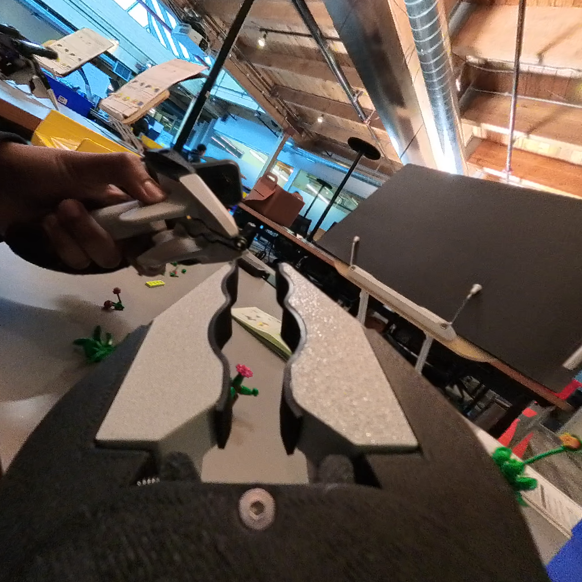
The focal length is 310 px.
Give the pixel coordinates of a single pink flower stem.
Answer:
(239, 382)

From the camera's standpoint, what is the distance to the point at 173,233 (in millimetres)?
235

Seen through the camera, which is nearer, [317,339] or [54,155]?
[317,339]

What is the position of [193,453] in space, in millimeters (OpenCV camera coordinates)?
(-22, 37, 69)

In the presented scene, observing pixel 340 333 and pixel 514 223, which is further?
pixel 514 223

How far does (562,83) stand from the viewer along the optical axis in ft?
11.377

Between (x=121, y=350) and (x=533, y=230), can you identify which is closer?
(x=121, y=350)

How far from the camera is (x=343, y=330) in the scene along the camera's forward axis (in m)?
0.095

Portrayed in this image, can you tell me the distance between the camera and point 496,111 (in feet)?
13.485

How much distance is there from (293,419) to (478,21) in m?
4.403

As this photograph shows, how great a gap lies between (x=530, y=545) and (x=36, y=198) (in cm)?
28.2

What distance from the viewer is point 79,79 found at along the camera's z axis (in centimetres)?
441.0

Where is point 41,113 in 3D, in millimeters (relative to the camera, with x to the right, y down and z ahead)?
(-621, -440, 718)

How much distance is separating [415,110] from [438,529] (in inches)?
190.80

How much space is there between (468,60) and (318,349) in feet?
16.111

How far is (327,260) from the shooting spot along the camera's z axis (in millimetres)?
2055

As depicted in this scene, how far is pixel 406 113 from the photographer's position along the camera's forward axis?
4092 mm

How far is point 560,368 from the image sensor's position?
425 mm
